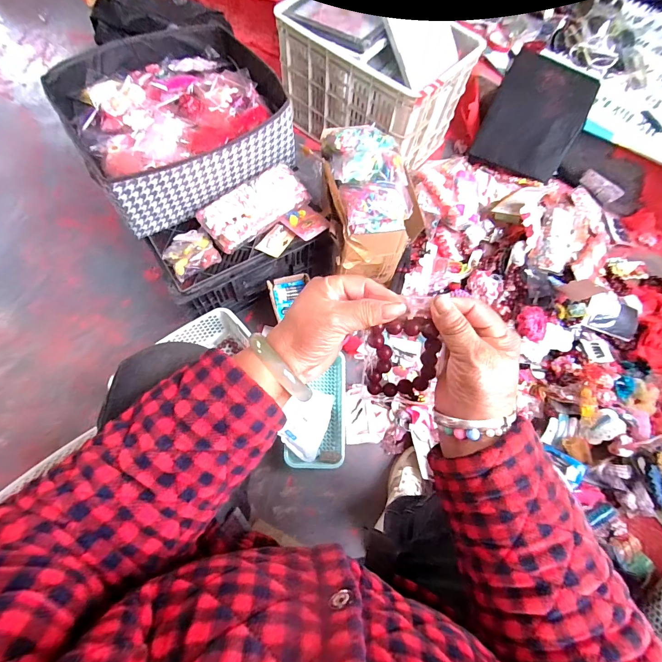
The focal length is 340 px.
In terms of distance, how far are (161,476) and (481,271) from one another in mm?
938

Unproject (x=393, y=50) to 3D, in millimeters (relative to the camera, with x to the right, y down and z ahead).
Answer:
(164, -739, 897)

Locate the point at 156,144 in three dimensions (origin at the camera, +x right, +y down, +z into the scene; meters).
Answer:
(-0.320, -0.342, 0.630)

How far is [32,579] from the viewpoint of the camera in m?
0.186

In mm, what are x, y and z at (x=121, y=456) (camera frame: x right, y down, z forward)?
(-146, 88, 240)

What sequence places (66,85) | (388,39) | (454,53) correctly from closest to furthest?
1. (66,85)
2. (388,39)
3. (454,53)

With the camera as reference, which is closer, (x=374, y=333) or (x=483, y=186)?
(x=374, y=333)

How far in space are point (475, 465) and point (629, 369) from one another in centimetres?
94.6

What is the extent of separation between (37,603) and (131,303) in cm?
84.2

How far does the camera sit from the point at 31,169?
3.543 feet

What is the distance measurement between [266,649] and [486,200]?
3.747ft

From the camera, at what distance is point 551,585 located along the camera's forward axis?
0.233 metres

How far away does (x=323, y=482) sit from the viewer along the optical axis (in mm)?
756

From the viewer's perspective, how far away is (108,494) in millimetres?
232

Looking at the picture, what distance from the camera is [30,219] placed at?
0.974m

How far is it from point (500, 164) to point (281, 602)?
4.472 feet

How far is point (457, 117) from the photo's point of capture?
1.168 metres

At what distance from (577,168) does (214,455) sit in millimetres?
1424

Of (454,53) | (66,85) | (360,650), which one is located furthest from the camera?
(454,53)

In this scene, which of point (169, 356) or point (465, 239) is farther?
point (465, 239)

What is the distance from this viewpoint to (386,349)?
307 mm

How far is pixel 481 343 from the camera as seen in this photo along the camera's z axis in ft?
0.853

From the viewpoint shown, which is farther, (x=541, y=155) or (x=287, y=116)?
(x=541, y=155)
